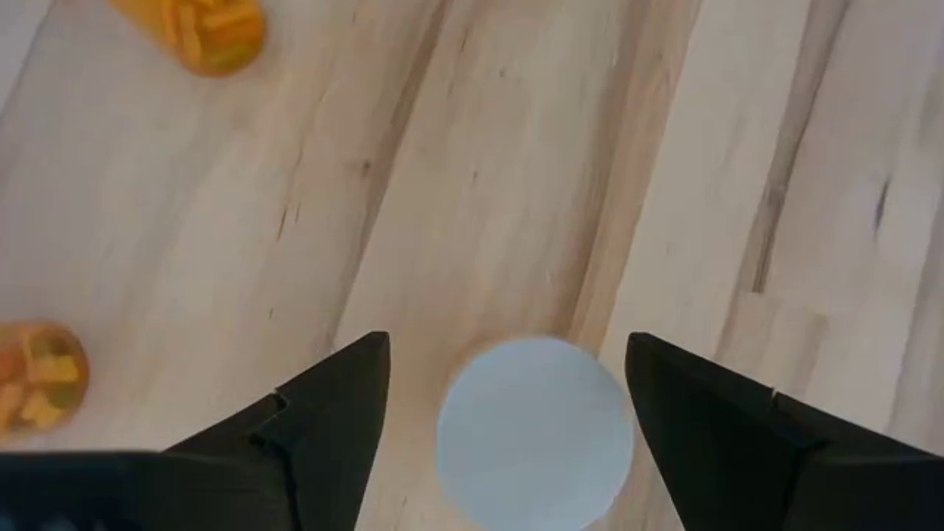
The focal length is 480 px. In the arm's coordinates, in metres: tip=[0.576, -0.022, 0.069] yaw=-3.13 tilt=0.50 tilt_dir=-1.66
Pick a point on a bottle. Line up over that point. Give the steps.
Bottle: at (44, 363)
Going straight down, the gripper lands at: (517, 349)
Offset right in the image ≈ -0.149 m
Offset up in the image ≈ -0.006 m
Image right, in the arm's axes = (cos(yaw), sin(yaw)) = (cos(-3.13), sin(-3.13)) = (-1.000, -0.012)
Image up, in the arm's axes = (-sin(yaw), cos(yaw)) = (0.012, -1.000)
Move = offset right × image right + offset up × image up = -0.149 × (-1.000, -0.012) + (-0.006) × (0.012, -1.000) = (0.149, 0.008) m
Target = tip + move = (0.576, -0.022) + (0.149, 0.008) = (0.725, -0.014) m
Length of the move = √(0.149² + 0.008²) = 0.149 m
Lined up to begin with (within 0.02 m)? 0.149 ≥ 0.02, so no
